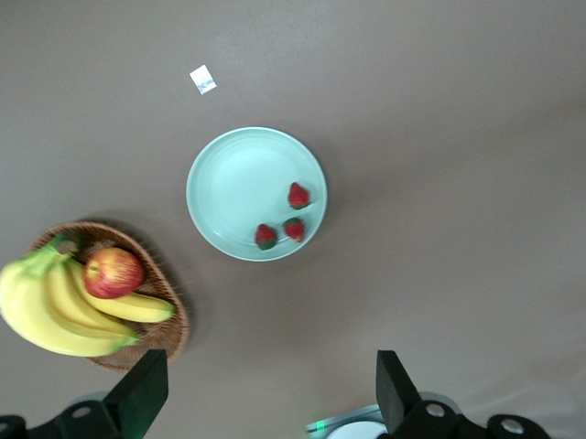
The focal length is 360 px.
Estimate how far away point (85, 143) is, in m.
0.49
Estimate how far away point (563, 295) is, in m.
0.60
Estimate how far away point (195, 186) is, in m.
0.50
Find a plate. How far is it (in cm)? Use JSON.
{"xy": [233, 182], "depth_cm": 51.4}
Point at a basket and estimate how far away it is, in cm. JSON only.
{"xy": [174, 320], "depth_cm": 57.2}
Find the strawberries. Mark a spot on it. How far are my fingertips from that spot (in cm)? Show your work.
Where the fingertips would meet: pixel (273, 357), depth ≈ 16.4 cm
Strawberries: pixel (266, 237), depth ≈ 52.1 cm
Ahead = object depth − fingertip depth = 52.1 − 16.4 = 35.7 cm
Right of the fingertips ≈ -3.2 cm
Down from the fingertips ≈ -4.2 cm
Total distance = √(ahead² + right² + down²) = √(35.7² + (-3.2)² + (-4.2)²) = 36.1 cm
